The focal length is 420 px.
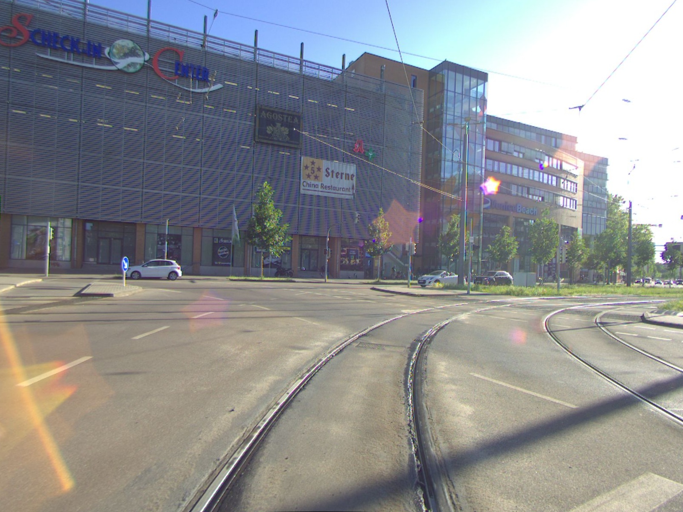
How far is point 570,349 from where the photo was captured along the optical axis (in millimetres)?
8006

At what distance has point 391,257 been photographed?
54169 millimetres

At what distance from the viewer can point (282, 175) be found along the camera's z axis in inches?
1808

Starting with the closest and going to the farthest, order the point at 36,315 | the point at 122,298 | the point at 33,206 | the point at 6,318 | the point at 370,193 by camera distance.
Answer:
the point at 6,318, the point at 36,315, the point at 122,298, the point at 33,206, the point at 370,193

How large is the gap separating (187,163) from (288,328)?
122 feet

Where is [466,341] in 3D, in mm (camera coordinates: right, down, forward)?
(2403, 1588, 8221)

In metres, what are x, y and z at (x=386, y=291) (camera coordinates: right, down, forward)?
(2.49, 1.88, 23.27)

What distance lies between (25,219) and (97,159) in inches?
310

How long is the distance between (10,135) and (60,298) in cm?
3359

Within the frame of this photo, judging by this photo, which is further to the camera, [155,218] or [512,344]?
[155,218]

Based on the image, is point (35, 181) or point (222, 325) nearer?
point (222, 325)

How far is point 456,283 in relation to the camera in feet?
103

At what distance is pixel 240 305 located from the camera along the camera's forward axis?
12.3 meters

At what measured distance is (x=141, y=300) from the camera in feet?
39.1

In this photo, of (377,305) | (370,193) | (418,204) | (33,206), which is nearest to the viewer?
(377,305)

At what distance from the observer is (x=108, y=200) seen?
125 feet

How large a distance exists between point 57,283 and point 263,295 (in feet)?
25.3

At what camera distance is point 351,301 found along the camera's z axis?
51.5 ft

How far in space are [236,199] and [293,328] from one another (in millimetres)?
37191

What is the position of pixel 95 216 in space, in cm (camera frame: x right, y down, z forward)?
(-2400, -372, 3999)

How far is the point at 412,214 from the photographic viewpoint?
2133 inches

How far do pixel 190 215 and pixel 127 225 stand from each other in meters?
6.43

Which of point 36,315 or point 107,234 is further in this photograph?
point 107,234
